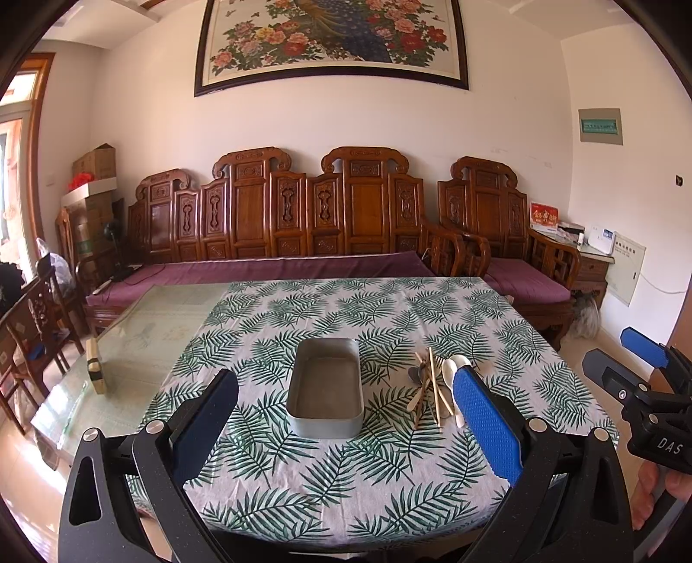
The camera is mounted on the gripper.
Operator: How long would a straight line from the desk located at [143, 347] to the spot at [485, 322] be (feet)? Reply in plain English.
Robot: Close to 3 ft.
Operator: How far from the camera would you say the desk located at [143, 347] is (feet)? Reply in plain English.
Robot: 2 ft or so.
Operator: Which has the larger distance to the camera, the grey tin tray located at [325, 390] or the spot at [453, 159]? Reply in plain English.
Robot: The more distant is the spot at [453, 159].
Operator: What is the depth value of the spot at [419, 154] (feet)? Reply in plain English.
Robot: The spot at [419, 154] sits about 5 ft away.
